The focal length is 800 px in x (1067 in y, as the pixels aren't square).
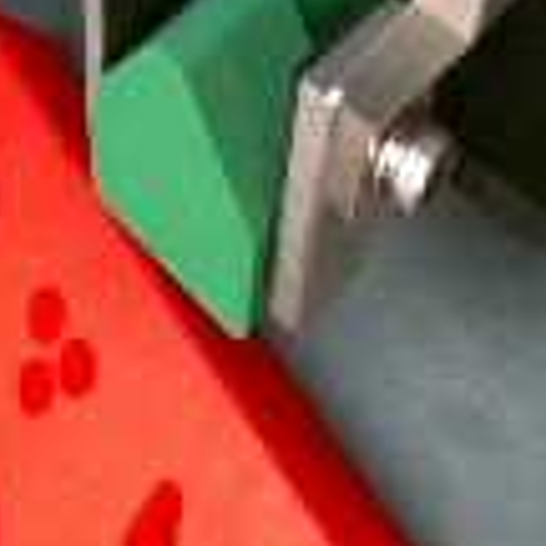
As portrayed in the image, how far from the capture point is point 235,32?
13.6cm

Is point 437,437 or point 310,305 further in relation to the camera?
point 437,437

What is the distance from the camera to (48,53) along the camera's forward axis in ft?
1.05

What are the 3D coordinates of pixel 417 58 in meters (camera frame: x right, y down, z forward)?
(0.020, -0.023, 0.119)

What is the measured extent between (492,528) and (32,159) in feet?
0.59

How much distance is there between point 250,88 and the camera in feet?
0.45

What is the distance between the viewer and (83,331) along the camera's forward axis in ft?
0.87

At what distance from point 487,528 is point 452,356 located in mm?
42

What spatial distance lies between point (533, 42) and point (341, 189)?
0.15 metres

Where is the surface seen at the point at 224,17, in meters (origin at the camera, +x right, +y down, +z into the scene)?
(-0.008, -0.032, 0.137)

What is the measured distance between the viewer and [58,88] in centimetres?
30.4

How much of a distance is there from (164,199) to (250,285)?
0.02 m

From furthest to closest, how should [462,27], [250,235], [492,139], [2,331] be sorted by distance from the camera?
[2,331] > [492,139] > [250,235] > [462,27]

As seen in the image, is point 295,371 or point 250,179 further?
point 295,371

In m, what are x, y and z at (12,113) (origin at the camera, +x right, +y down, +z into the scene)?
(-0.096, -0.044, 0.285)

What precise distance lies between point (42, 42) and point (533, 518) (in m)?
0.23

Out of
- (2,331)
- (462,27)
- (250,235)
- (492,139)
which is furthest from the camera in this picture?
(2,331)

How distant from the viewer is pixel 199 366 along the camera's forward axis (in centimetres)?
24.4

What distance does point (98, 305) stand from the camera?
26.3cm

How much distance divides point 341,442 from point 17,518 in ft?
0.39

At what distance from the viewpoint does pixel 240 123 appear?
135 millimetres

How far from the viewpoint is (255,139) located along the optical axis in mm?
137

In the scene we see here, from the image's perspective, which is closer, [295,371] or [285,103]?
[285,103]
